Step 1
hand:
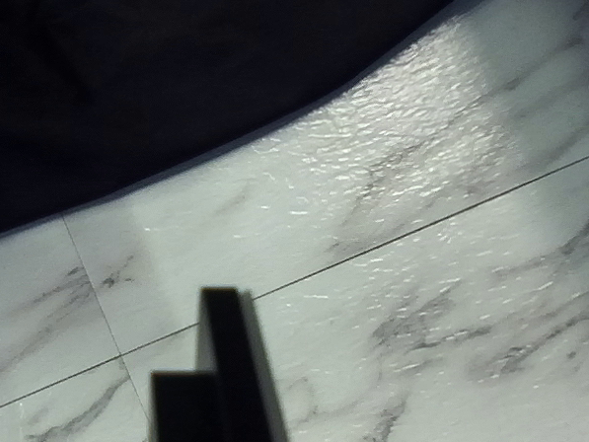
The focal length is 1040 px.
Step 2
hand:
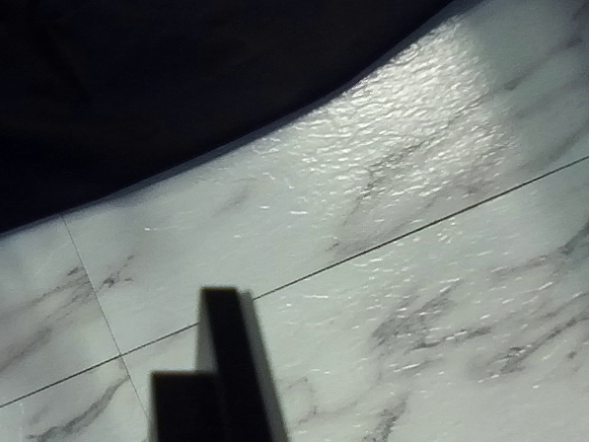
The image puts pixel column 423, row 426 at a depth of 57.7 centimetres.
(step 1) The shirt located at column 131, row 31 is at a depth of 59.3 centimetres.
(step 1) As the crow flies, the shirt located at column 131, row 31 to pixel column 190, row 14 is 3.4 centimetres.
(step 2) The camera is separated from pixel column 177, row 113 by 58.7 centimetres.
